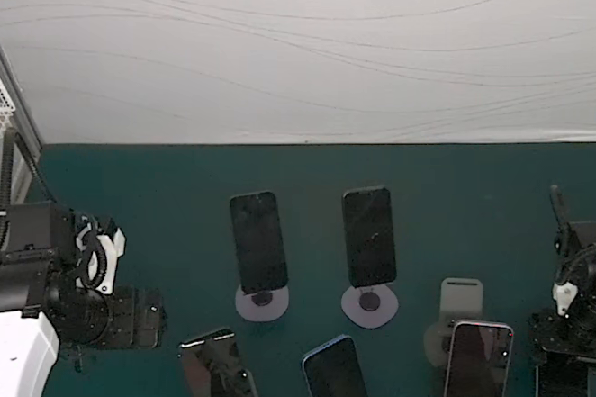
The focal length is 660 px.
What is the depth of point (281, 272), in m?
0.974
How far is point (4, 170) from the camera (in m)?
0.638
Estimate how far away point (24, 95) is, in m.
1.174
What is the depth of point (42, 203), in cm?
62.2
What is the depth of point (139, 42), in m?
1.102
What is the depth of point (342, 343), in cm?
77.4
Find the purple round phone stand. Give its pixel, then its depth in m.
(369, 307), 1.023 m
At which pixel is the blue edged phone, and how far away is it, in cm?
(334, 380), 78.4 cm
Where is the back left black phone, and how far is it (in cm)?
(259, 247), 96.0 cm
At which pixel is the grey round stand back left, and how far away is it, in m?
(270, 306), 1.023 m
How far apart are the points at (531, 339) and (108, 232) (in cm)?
56.7
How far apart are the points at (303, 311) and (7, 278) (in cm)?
53.9
